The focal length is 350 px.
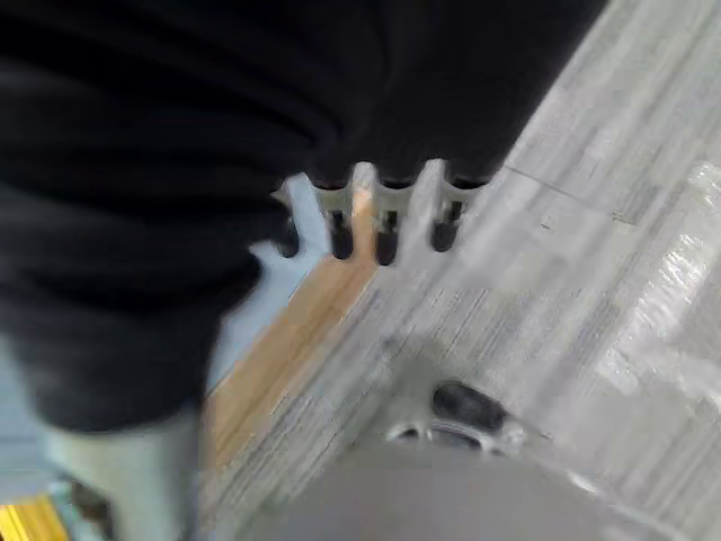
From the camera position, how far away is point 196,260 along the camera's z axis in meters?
0.07

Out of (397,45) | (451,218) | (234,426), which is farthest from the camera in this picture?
(234,426)

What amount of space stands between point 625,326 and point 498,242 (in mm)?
211

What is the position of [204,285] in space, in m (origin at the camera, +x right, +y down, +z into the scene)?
(-0.031, 0.000, 0.079)

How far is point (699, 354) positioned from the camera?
48.0 centimetres

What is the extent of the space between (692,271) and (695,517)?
1.077 ft

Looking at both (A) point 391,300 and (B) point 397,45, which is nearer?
(B) point 397,45

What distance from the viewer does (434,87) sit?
0.237 ft

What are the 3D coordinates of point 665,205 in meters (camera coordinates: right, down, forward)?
(0.469, -0.120, 0.516)

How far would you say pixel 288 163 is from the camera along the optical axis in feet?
0.23

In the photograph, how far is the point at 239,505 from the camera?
637mm

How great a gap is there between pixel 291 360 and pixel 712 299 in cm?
62.5

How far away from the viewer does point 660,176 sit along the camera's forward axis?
20.56 inches

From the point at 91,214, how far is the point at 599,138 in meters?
0.69

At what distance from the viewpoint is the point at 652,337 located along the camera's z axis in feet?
1.64

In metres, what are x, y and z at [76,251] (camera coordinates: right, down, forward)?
(-0.054, -0.007, 0.072)

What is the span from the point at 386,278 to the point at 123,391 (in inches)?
20.87

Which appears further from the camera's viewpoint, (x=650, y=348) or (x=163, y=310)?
(x=650, y=348)

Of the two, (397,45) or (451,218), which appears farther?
(451,218)

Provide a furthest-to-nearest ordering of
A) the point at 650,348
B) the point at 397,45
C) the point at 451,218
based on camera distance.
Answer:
the point at 650,348 > the point at 451,218 > the point at 397,45

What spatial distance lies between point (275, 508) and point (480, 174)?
67.6 centimetres

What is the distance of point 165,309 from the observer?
8.4 centimetres

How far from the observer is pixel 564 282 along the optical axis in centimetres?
54.0
